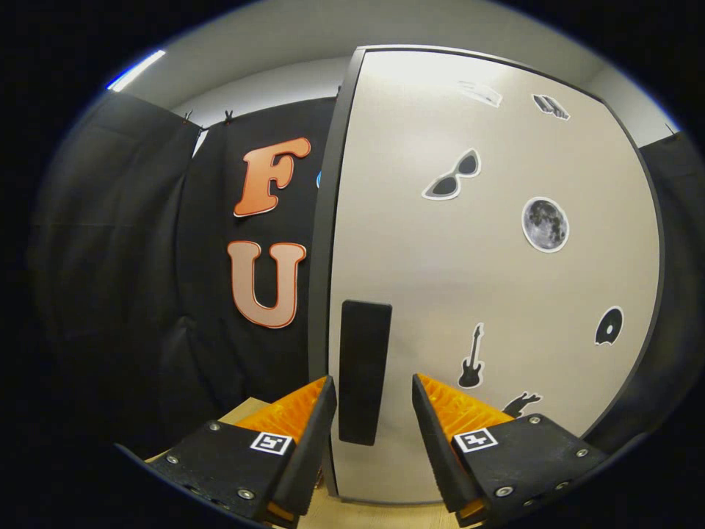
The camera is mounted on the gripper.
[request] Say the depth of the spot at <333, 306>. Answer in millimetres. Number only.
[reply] 184
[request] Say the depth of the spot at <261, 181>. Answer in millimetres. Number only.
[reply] 780
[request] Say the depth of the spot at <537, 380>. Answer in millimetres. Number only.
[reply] 132
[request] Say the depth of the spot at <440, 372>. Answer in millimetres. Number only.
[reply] 158
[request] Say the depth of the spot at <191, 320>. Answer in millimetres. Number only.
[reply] 730
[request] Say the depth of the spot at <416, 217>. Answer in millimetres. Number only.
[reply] 168
